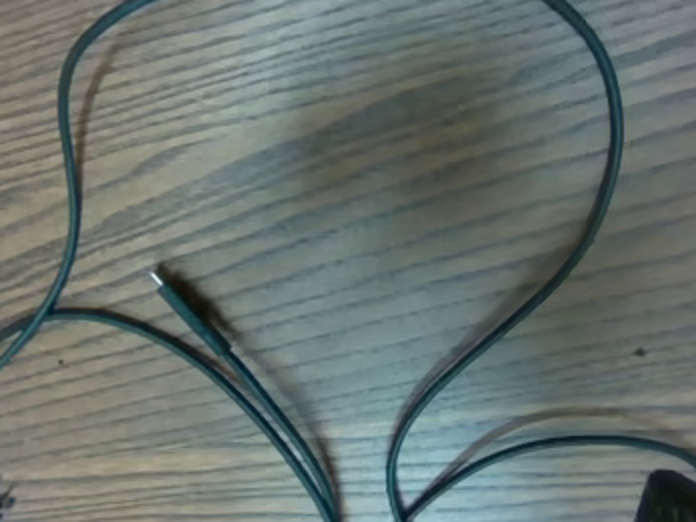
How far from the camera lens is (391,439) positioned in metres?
0.26

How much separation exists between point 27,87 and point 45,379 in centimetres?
11.9

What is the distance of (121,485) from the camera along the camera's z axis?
279 millimetres

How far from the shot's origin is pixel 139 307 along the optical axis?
0.822 ft

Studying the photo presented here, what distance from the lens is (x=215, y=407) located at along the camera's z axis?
0.26 metres

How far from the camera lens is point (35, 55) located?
225 millimetres

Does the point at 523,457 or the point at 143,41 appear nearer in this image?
the point at 143,41

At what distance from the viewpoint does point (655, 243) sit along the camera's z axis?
0.718 ft

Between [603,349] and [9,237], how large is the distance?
22.7cm

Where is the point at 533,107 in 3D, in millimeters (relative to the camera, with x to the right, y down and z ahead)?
(59, -49, 210)

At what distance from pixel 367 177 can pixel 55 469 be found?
19.1 centimetres

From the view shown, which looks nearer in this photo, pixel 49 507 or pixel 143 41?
pixel 143 41

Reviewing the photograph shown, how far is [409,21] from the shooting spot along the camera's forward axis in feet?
0.68

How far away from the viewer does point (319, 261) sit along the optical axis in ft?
0.77

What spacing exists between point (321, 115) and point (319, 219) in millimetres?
36

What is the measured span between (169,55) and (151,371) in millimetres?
123

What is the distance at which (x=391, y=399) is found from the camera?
24.9 centimetres

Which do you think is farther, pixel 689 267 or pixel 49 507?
pixel 49 507

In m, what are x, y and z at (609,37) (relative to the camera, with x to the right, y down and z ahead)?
(0.080, -0.069, 0.201)

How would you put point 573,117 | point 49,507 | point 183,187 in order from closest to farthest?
point 573,117 < point 183,187 < point 49,507

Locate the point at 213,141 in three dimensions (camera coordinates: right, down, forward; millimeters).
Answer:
(-47, -42, 226)

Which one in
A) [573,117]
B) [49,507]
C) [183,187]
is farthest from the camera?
[49,507]

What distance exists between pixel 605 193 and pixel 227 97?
0.425 ft
